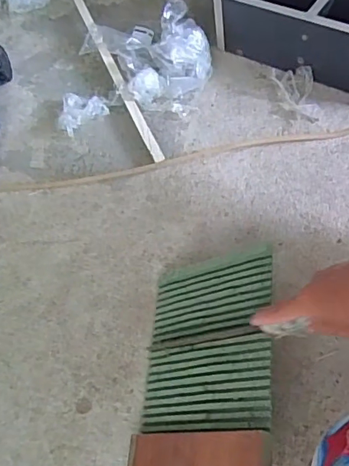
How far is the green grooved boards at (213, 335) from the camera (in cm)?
55.1
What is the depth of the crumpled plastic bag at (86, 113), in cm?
83.9
